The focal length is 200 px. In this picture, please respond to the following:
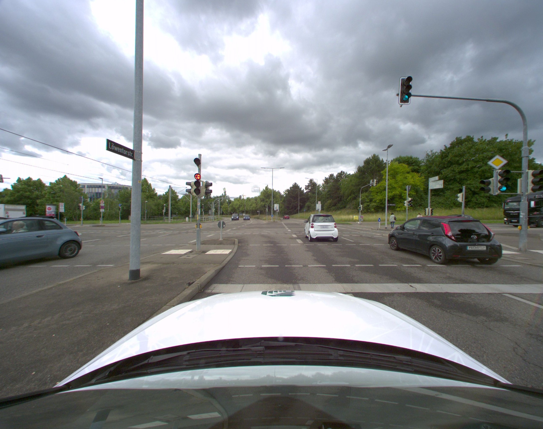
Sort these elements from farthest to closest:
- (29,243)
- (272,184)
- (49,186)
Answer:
(49,186)
(272,184)
(29,243)

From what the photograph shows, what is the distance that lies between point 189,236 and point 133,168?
34.4 ft

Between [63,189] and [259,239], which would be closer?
[259,239]

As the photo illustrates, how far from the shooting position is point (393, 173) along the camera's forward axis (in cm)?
4838

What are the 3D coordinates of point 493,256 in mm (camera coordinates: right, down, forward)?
(5959, 1166, 5562)

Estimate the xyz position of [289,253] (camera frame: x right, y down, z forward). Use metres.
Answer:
(0.53, 1.53, 7.79)

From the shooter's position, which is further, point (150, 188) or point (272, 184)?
point (150, 188)

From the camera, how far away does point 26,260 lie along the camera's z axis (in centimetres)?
627

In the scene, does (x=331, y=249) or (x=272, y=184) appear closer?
(x=331, y=249)

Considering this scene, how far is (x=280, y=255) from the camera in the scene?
7.64m

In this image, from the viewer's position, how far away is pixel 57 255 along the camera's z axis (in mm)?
7089

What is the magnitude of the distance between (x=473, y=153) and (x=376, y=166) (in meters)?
17.6

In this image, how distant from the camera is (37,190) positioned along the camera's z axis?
180 feet

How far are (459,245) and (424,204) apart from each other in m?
47.8

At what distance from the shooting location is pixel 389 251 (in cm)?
808

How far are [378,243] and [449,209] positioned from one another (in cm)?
4332

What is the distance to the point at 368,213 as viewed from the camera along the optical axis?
159ft

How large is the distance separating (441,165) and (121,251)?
193ft

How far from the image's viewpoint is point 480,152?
4128cm

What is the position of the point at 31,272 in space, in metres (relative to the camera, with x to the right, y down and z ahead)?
(-6.70, 1.60, 5.59)

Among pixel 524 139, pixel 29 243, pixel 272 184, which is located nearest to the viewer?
pixel 29 243

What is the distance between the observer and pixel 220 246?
9428 millimetres

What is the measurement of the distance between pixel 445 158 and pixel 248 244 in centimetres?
5645
